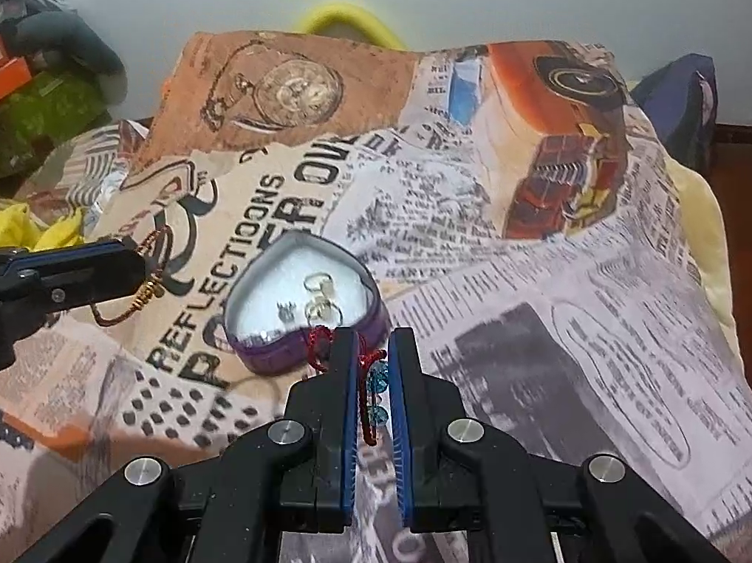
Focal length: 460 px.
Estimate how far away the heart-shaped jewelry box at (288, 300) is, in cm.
29.8
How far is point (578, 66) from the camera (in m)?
0.629
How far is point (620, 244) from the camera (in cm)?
31.9
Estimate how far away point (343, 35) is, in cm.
136.3
